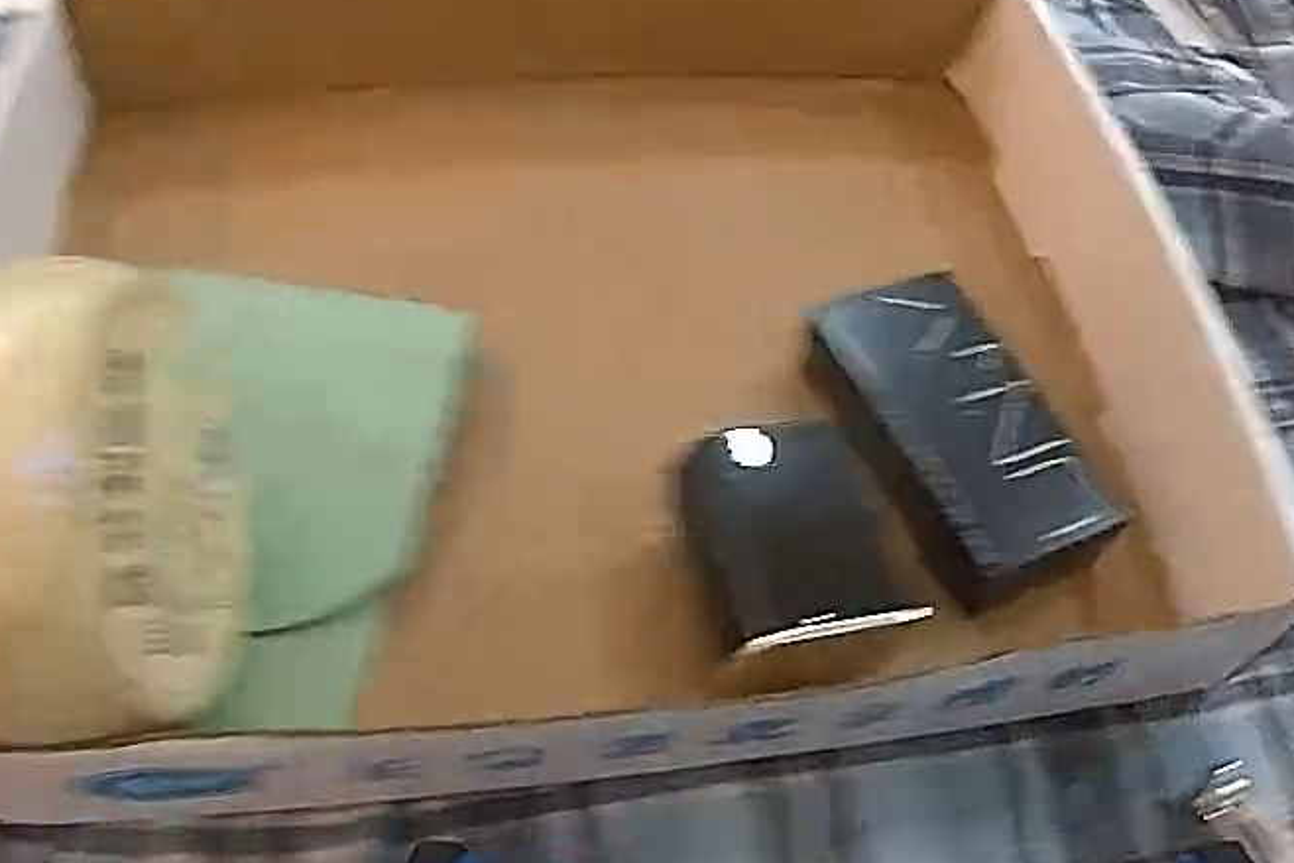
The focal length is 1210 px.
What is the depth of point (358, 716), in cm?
19.1
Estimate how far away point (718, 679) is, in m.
0.190
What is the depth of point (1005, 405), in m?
0.233
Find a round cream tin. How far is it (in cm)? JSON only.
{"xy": [26, 516], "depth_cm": 12.4}
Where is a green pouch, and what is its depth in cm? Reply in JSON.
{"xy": [341, 437], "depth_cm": 20.9}
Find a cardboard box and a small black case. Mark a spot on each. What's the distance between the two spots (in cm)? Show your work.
Cardboard box: pixel (1206, 319), depth ≈ 22.6 cm
Small black case: pixel (793, 535), depth ≈ 19.4 cm
Difference in the image plane ≈ 9.0 cm
Depth difference = 22.6 - 19.4 = 3.2 cm
Distance = √(difference in the image plane² + depth difference²) = √(9.0² + 3.2²) = 9.6 cm
